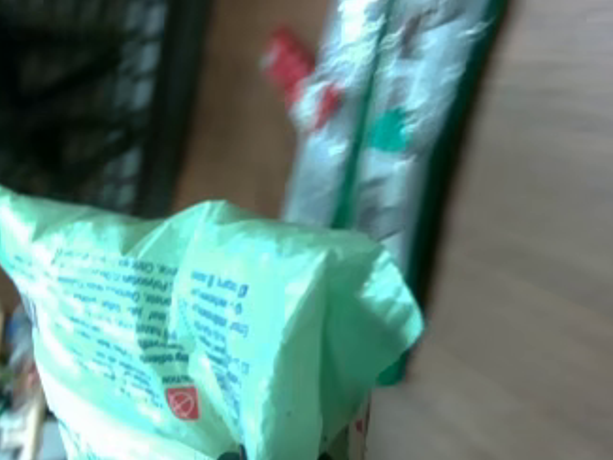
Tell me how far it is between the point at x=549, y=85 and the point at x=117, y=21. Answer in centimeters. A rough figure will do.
46 centimetres

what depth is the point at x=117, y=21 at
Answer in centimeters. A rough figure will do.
59 centimetres

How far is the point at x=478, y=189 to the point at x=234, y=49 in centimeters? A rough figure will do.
33 centimetres

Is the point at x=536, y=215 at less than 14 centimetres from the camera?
nope

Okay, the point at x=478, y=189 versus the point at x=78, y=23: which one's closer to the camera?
the point at x=478, y=189

